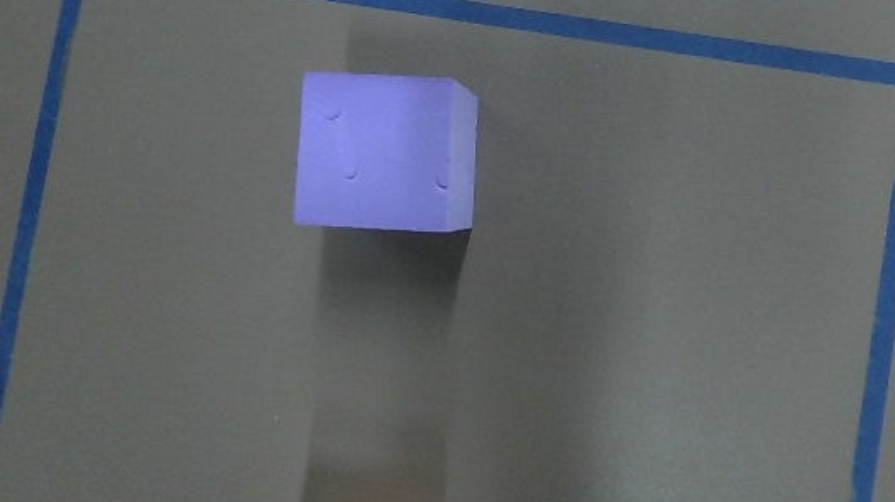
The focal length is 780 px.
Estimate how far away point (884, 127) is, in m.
0.350
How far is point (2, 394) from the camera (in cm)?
37.2
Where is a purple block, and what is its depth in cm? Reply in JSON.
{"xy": [384, 156], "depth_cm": 30.5}
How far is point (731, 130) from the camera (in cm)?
35.5
